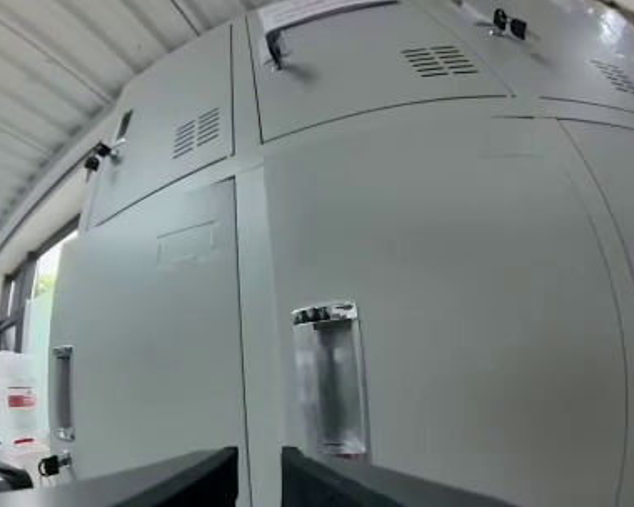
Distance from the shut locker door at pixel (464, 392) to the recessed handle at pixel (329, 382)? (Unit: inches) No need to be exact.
3 in.

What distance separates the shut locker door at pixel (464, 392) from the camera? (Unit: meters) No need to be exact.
0.13 m.

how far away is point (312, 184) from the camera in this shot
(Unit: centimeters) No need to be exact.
21 cm.

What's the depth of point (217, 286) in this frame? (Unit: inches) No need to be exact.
8 in.

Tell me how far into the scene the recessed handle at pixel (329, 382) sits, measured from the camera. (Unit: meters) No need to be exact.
0.15 m.

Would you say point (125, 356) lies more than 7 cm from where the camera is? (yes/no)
Yes.

